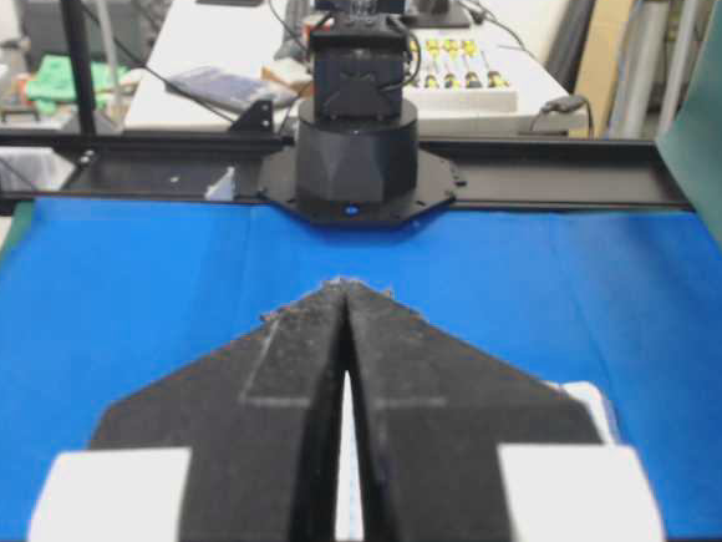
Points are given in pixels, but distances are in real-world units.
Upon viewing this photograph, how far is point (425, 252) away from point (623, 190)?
26.7 centimetres

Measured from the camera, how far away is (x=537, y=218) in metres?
0.795

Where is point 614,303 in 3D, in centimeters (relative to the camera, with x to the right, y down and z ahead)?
(20.8, 2.7, 67.0)

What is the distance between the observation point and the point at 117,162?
0.865m

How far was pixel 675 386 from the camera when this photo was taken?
581mm

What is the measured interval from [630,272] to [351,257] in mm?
245

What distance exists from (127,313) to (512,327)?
0.299 meters

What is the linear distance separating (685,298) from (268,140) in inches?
18.48

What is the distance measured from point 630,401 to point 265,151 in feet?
1.653

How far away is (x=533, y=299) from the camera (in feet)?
2.191

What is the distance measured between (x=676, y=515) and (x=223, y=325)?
33.6 cm

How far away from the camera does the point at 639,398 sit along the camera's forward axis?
0.568 meters

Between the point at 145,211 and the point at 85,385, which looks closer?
the point at 85,385

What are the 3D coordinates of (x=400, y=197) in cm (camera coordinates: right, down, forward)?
(3.8, -7.2, 79.0)

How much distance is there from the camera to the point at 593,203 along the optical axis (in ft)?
2.717

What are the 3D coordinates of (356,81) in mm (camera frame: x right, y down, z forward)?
(-4, -170, 726)

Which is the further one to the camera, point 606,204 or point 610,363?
point 606,204

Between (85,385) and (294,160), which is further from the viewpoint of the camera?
(294,160)

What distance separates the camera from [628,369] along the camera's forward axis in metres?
0.595

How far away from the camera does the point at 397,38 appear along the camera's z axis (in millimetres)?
706

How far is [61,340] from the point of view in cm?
58.9
